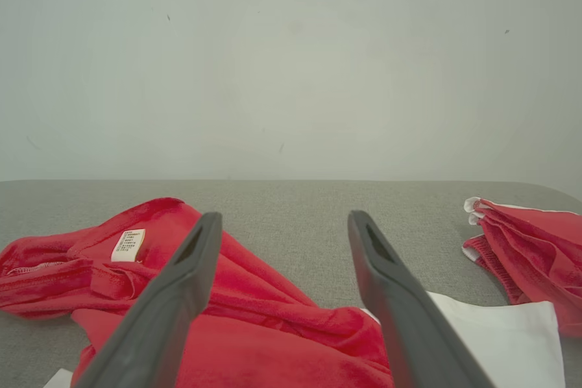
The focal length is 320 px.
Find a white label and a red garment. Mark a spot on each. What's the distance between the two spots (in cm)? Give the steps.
White label: pixel (127, 248), depth ≈ 27.6 cm
Red garment: pixel (285, 361), depth ≈ 16.8 cm
Offset across the image ≈ 14.5 cm
Depth offset = 27.6 − 16.8 = 10.8 cm
Distance = √(offset across the image² + depth offset²) = √(14.5² + 10.8²) = 18.1 cm
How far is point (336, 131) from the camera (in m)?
0.585
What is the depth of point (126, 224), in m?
0.322
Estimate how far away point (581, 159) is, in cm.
54.5
